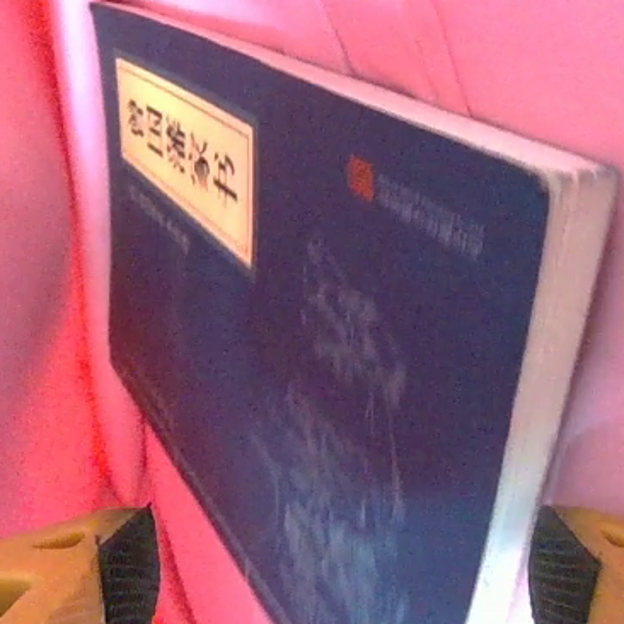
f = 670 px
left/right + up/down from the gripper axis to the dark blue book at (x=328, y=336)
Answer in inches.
The sideways and vertical offset from the gripper's axis to the dark blue book at (x=328, y=336) is 0.2 in to the left and 0.9 in up.
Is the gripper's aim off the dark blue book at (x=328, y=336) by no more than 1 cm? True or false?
false
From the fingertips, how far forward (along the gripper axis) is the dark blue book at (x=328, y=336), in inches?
The approach depth from the fingertips to the dark blue book at (x=328, y=336) is about 0.9 in.
